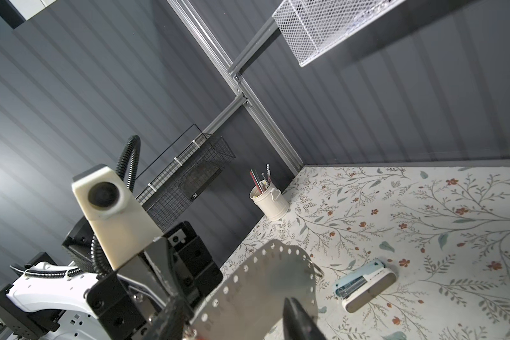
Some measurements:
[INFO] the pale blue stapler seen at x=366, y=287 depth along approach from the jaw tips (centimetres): 19.9
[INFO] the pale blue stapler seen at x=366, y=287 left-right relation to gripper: right
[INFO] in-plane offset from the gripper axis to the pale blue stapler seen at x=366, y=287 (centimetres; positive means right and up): 23.8, -23.3
